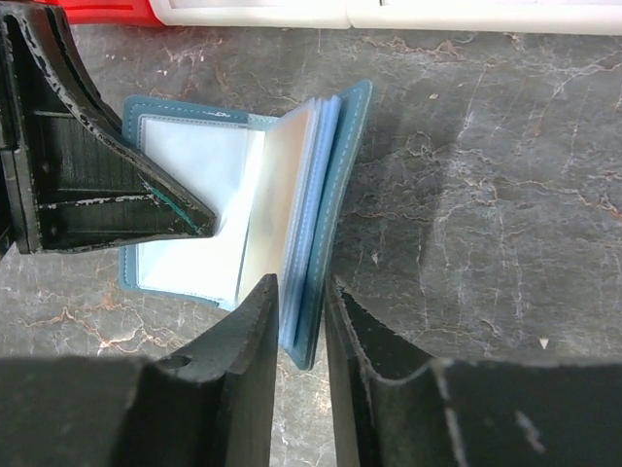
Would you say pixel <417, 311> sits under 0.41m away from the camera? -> yes
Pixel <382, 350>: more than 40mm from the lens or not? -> yes
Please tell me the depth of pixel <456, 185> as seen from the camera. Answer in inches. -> 6.9in from the camera.
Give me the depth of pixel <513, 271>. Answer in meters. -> 0.162m or so.
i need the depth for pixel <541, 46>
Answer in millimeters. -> 167mm.
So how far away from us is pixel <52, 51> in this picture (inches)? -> It's roughly 6.2in from the lens.
